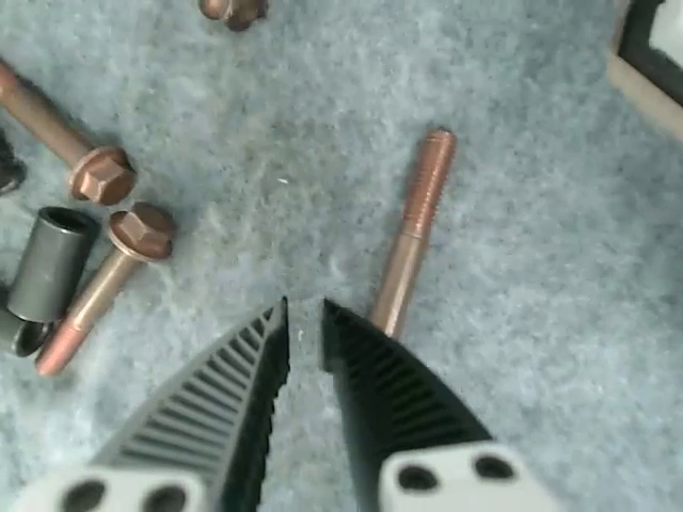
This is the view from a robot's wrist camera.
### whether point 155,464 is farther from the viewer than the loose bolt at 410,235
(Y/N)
N

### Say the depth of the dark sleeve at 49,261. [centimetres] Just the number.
15.3

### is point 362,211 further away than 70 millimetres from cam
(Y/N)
Y

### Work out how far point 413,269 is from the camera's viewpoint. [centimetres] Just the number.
14.4

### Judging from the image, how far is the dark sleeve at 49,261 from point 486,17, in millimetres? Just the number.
149

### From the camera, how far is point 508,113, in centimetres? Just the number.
13.7

